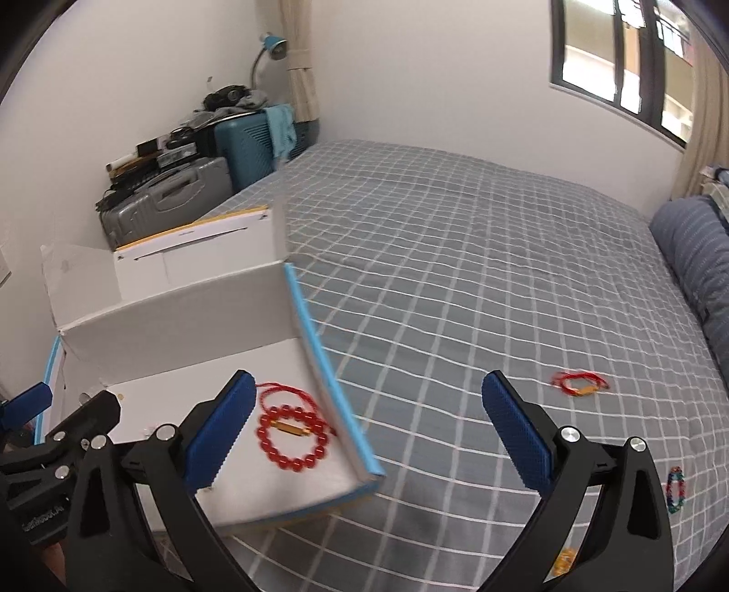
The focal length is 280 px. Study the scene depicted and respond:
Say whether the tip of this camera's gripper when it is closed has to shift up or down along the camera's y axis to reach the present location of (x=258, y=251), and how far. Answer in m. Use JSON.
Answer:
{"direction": "up", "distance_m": 0.121}

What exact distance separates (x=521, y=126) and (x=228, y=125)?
42.31 inches

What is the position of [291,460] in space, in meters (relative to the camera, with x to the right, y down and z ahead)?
(-0.080, 0.163, 0.237)

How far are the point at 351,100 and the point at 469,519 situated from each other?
1.347 meters

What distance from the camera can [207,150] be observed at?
78.6cm

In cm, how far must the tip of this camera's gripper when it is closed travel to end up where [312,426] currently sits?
18.0

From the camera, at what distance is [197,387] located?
0.291 m

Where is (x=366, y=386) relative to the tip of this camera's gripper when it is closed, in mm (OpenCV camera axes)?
(-8, 66, 183)

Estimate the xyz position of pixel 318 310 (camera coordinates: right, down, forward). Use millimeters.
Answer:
(-79, 20, 410)

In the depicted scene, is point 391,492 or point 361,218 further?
point 361,218

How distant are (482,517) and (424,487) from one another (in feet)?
0.227

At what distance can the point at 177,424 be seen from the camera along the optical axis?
0.812 ft

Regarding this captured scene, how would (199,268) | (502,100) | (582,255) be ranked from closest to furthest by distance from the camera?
(199,268), (582,255), (502,100)

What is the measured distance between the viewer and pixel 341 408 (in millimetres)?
174

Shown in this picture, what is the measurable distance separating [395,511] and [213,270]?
0.475m

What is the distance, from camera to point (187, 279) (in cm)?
44.0

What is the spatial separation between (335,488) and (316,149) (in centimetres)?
117.6

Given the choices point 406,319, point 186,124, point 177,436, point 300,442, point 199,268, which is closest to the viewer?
point 177,436

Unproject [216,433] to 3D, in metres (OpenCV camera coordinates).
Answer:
(-0.050, 0.044, 0.072)

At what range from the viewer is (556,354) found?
346 millimetres

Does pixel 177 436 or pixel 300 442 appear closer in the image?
pixel 177 436

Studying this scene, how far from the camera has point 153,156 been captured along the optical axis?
2.035ft

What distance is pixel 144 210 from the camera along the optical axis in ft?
1.806

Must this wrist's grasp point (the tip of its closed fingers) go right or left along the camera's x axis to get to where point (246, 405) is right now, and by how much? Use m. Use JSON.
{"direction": "left", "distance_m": 0.052}

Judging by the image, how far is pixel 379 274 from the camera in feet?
1.599

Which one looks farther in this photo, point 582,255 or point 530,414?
point 582,255

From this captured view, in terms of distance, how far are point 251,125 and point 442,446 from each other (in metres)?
1.072
